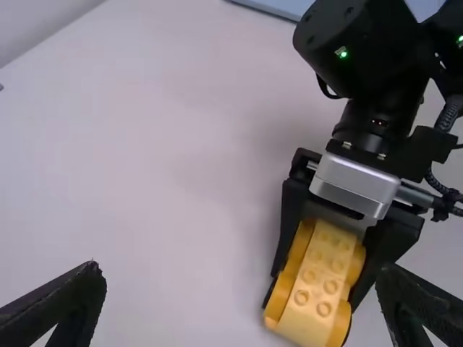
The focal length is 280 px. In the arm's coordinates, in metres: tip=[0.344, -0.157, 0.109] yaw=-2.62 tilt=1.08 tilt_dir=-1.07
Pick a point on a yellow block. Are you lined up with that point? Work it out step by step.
Yellow block: pixel (307, 310)
Where the gripper would land, going straight down: (232, 332)
Offset right in the image ~ 0.052 m
Offset up in the image ~ 0.010 m
Image right, in the arm's axes = (cos(yaw), sin(yaw)) = (cos(-2.62), sin(-2.62)) = (-0.867, -0.498)
Image up, in the arm's axes = (-sin(yaw), cos(yaw)) = (0.498, -0.867)
Move = offset right * image right + offset up * image up = 0.052 * (-0.867, -0.498) + 0.010 * (0.498, -0.867) = (-0.040, -0.035) m
Target = tip + move = (0.344, -0.157) + (-0.040, -0.035) = (0.304, -0.192) m
Length of the move = sqrt((-0.040)**2 + (-0.035)**2) = 0.053 m
Lined up (within 0.02 m)? 0.053 >= 0.02, so no
